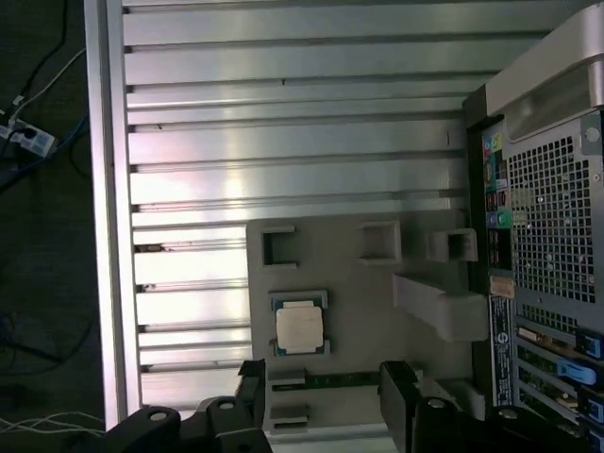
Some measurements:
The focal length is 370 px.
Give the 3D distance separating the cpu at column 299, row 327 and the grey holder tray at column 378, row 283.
about 8.8 cm
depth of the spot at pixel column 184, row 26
about 36.6 cm
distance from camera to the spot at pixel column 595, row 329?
about 23.2 cm
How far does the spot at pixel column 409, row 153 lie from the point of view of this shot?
about 37.4 cm
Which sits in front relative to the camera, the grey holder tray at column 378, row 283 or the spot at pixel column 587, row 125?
the spot at pixel column 587, row 125
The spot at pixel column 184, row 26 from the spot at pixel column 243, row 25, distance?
about 5.8 cm
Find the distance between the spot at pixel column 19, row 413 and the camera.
about 114.7 cm
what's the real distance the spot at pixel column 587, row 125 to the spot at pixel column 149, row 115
about 35.8 cm
